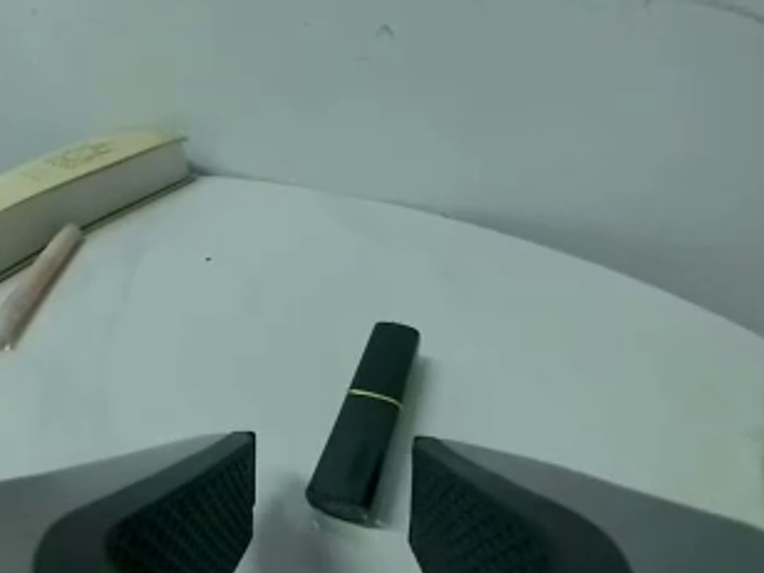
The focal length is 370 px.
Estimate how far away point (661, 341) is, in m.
0.156
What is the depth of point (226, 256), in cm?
23.9
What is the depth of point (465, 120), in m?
0.231
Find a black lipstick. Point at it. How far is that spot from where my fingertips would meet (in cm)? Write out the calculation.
Where the fingertips would meet: pixel (318, 439), depth ≈ 10.7 cm
Black lipstick: pixel (363, 422), depth ≈ 11.7 cm
Forward = object depth - fingertip depth = 11.7 - 10.7 = 1.0 cm
Right of the fingertips ≈ 1.4 cm
Down from the fingertips ≈ -0.1 cm
Distance = √(forward² + right² + down²) = √(1.0² + 1.4² + (-0.1)²) = 1.7 cm
